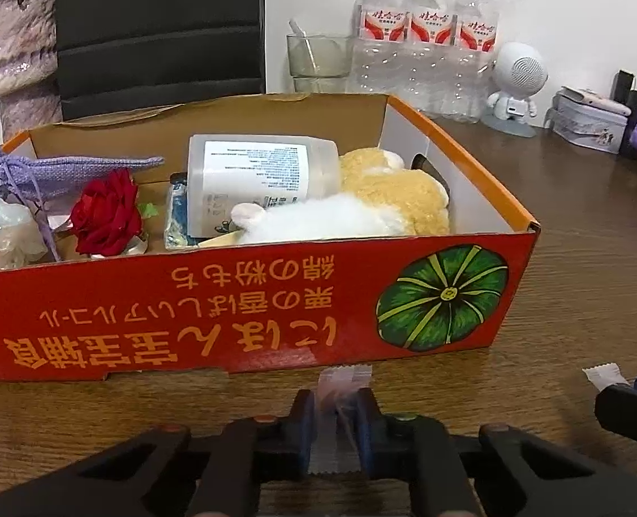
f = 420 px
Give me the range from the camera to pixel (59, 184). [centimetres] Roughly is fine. 24 cm.
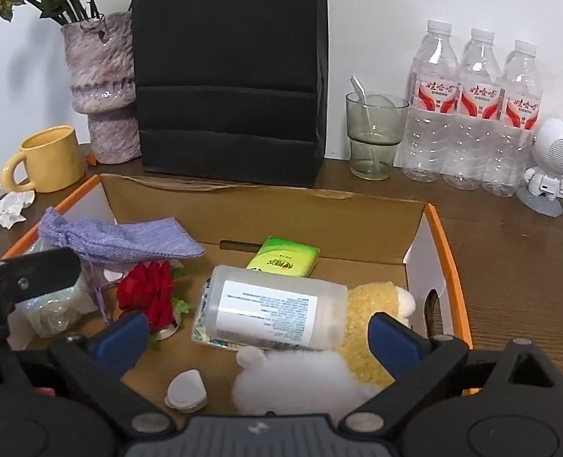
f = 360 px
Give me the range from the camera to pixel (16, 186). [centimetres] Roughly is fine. 43 cm.
